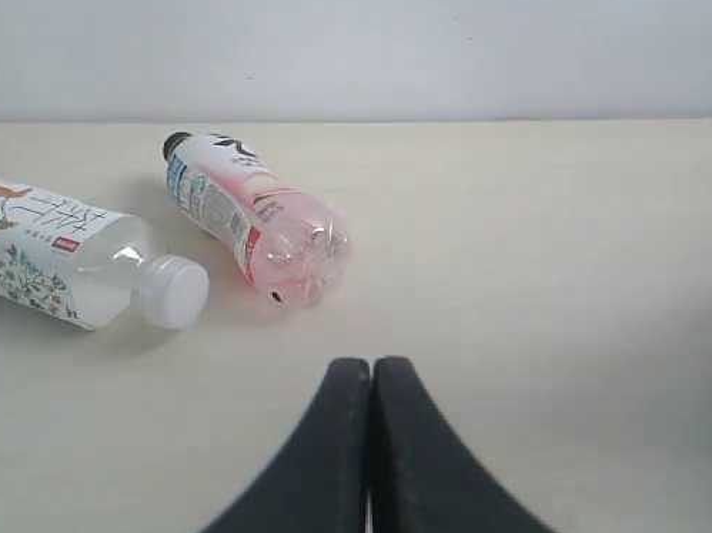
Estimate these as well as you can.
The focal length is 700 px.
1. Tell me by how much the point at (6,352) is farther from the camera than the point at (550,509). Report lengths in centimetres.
9.2
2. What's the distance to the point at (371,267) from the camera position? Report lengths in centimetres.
49.0
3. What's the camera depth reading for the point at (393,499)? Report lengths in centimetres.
8.4
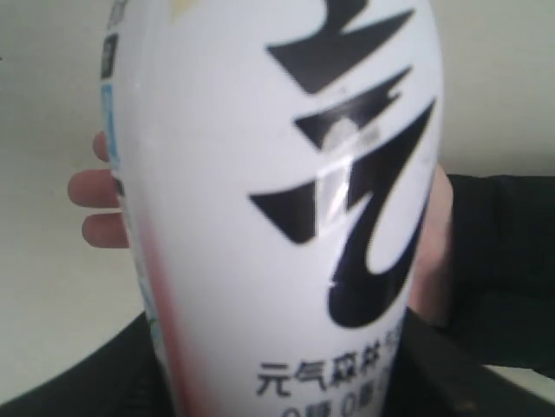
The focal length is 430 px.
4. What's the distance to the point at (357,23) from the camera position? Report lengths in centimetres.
6.7
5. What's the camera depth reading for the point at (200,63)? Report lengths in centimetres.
6.5
